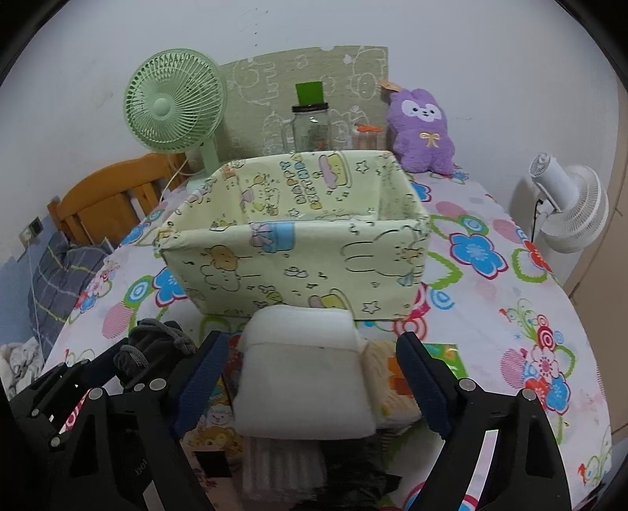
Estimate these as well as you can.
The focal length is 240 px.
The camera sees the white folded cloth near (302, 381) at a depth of 0.120 m.
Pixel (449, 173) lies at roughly 0.412 m from the camera.
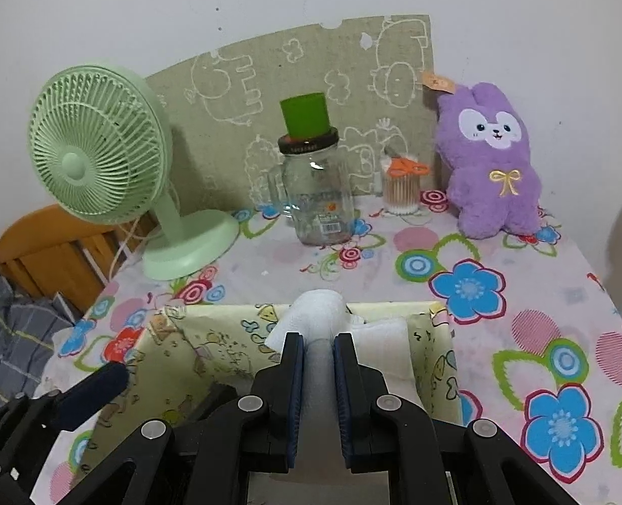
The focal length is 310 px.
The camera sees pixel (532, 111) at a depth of 0.365 m.
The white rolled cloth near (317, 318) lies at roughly 0.130 m from the camera.
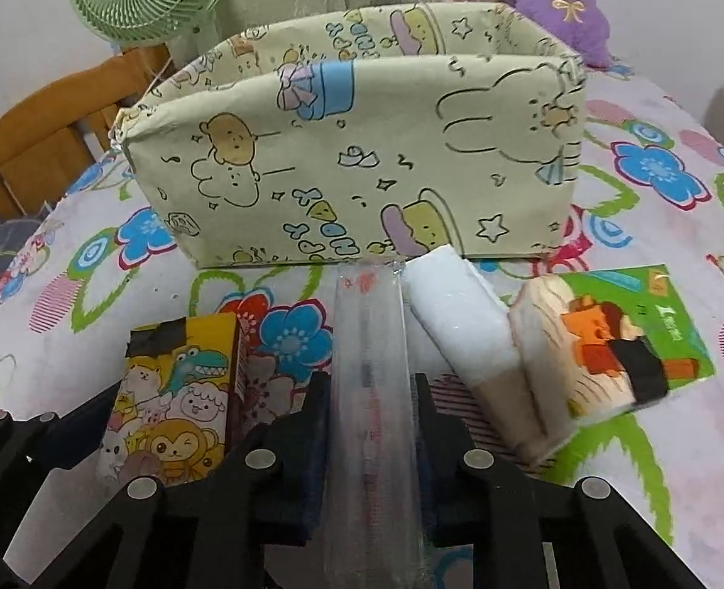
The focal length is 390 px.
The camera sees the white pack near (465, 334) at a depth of 0.139 m.
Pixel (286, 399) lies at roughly 0.148 m from the camera.
